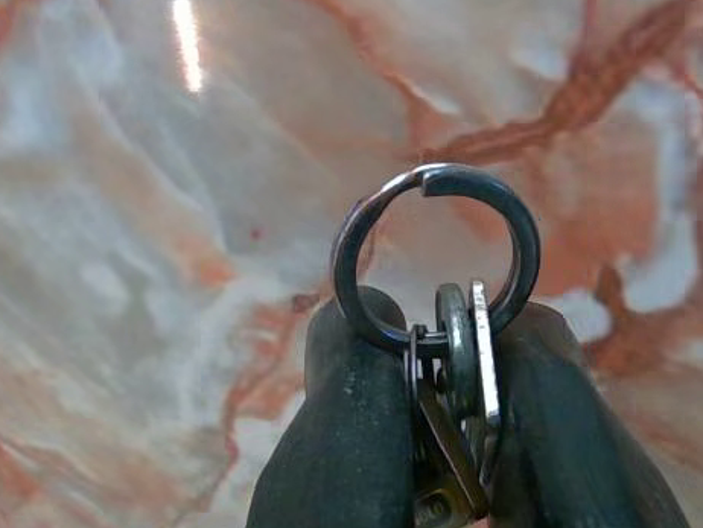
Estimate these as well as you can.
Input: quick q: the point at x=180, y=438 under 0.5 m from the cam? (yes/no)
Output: Yes
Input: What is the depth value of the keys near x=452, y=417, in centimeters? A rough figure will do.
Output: Somewhere near 8 cm.
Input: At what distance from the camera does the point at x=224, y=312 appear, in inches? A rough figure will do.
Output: That's 11 in.
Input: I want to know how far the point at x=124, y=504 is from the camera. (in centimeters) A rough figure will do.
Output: Maybe 38 cm.
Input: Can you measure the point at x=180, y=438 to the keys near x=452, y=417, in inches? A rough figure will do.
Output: Approximately 11 in.
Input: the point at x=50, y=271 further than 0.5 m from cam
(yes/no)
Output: No
